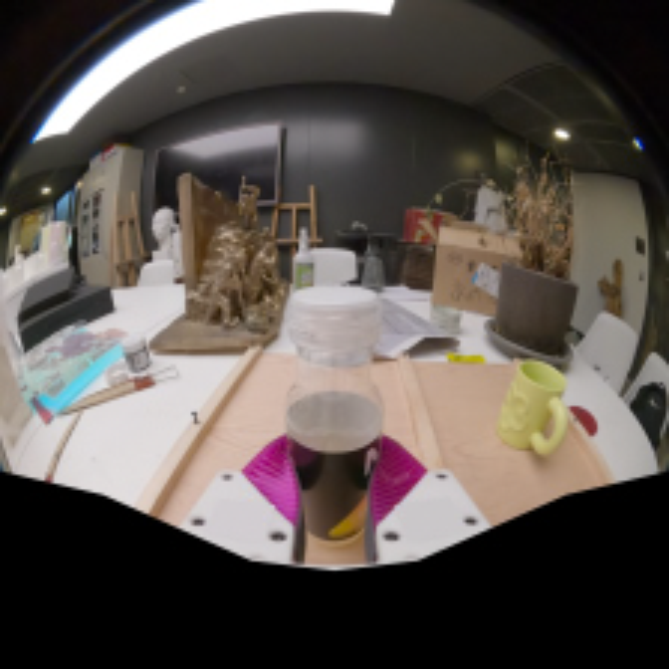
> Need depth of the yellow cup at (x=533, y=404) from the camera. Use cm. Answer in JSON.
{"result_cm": 22.9}
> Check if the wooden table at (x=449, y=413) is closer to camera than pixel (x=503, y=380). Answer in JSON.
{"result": true}
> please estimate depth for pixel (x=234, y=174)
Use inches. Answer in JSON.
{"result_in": 80.0}
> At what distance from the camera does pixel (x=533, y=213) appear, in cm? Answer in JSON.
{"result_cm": 44.3}
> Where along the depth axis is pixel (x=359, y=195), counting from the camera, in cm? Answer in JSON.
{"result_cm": 222.9}
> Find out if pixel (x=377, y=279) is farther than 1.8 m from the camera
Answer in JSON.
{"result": false}
